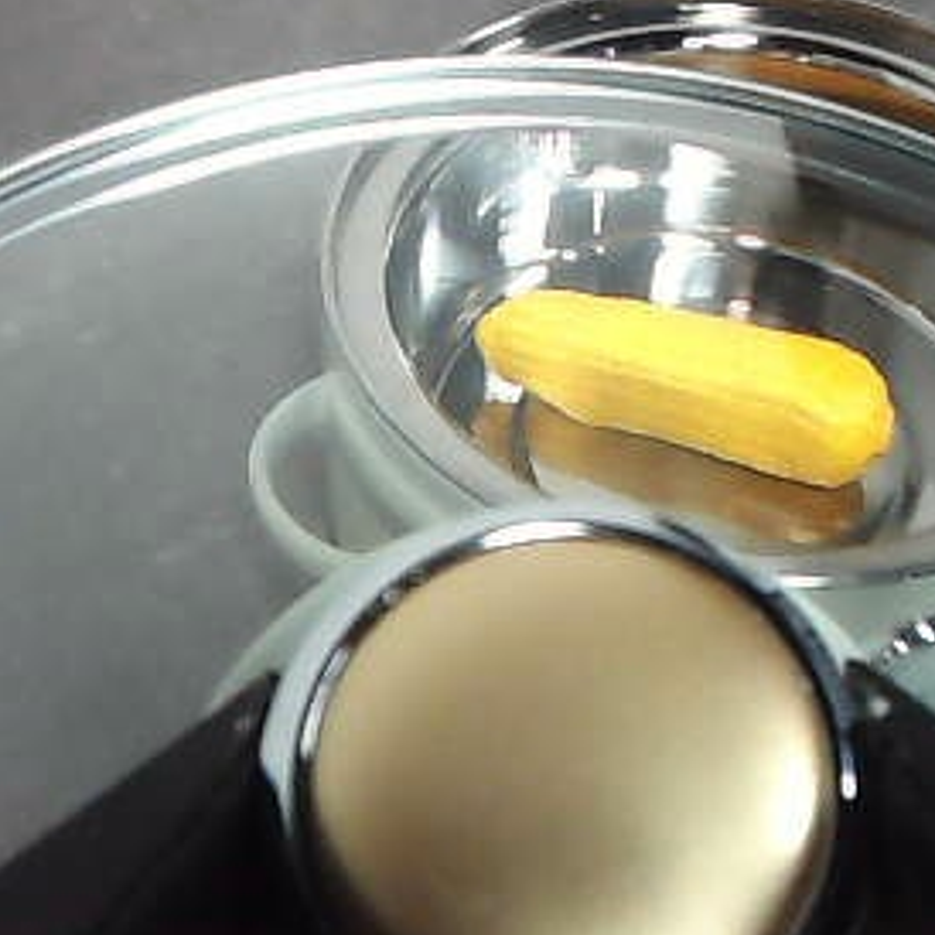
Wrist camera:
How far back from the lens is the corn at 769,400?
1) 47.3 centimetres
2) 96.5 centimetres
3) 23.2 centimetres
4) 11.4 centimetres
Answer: 1
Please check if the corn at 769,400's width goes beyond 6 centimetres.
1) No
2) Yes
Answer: 1
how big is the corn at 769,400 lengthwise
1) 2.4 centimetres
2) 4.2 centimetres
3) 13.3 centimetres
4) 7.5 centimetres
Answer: 3
